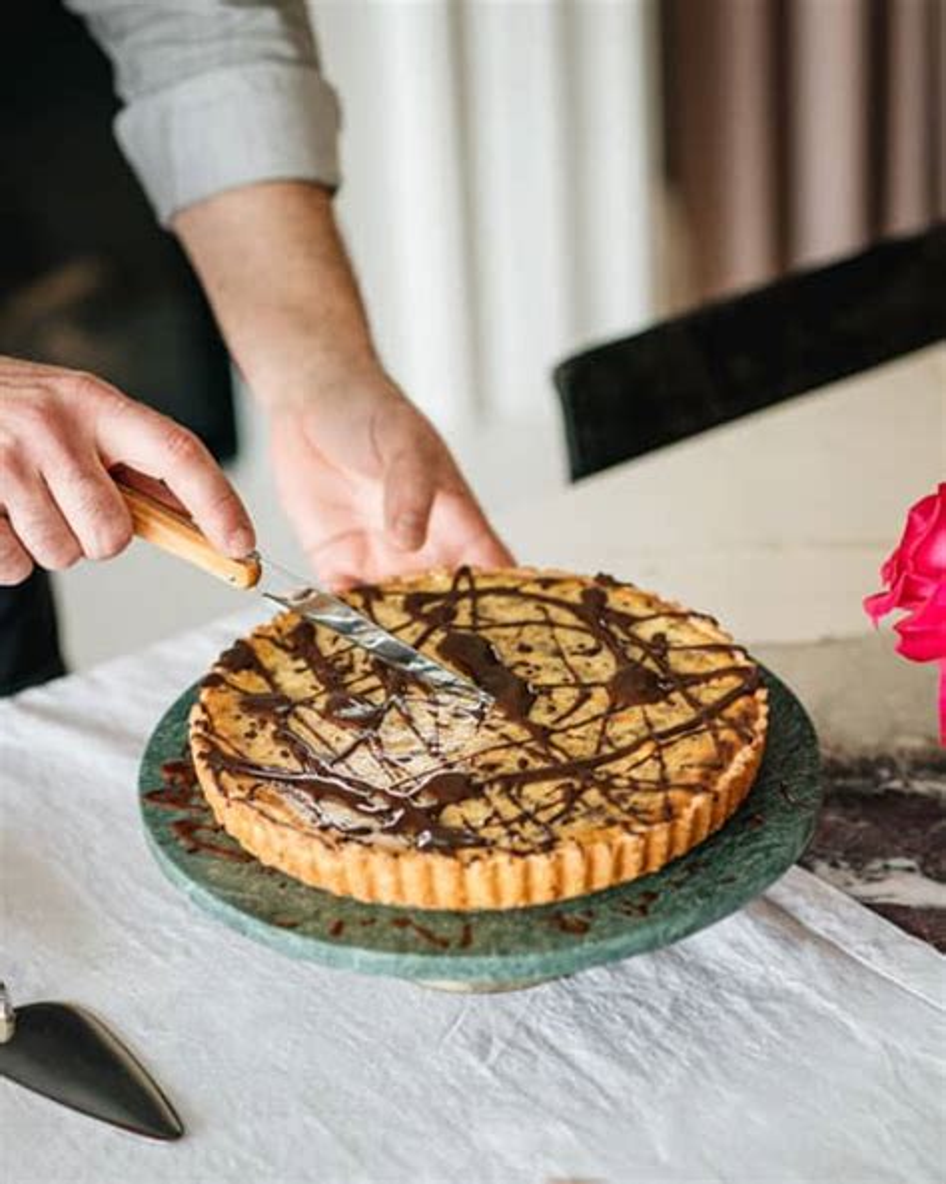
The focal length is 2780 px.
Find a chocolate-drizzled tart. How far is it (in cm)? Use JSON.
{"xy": [495, 777], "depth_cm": 116.3}
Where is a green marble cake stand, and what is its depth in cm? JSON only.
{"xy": [511, 929], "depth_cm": 110.1}
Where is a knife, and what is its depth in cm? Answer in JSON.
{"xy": [288, 593], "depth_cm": 132.0}
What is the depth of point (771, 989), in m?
1.183
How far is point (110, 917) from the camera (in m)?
1.245
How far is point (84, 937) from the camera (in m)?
1.231
